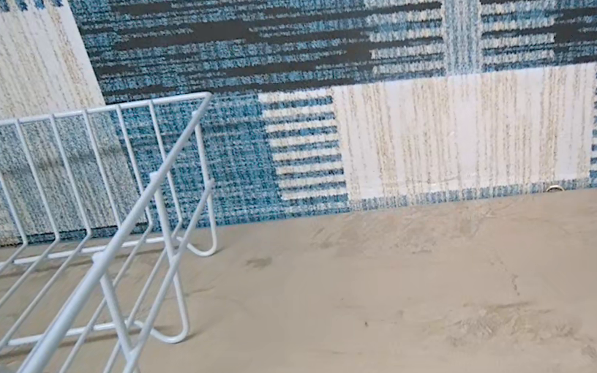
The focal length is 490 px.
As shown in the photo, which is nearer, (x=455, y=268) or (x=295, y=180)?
(x=455, y=268)

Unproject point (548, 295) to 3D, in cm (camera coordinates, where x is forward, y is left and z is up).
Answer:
(31.1, -17.3, -7.1)

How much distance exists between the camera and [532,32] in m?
0.430

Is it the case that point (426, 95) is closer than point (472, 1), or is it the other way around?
point (472, 1)

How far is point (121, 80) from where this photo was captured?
0.530m

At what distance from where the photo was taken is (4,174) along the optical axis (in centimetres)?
58.6

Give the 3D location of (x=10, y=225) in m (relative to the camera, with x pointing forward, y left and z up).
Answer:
(0.604, 0.276, -0.042)

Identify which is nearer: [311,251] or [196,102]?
[311,251]

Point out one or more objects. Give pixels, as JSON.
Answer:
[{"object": "dish rack", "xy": [110, 273]}]

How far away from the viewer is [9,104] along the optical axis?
56.1 cm

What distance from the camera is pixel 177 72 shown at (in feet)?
1.692

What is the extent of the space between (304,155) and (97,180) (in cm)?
20.6

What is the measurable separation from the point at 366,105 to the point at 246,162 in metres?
0.134

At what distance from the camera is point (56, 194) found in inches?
22.90

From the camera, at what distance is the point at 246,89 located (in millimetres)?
508

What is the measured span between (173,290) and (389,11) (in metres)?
0.288

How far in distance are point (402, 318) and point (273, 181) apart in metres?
0.243

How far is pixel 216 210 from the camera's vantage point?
562 millimetres
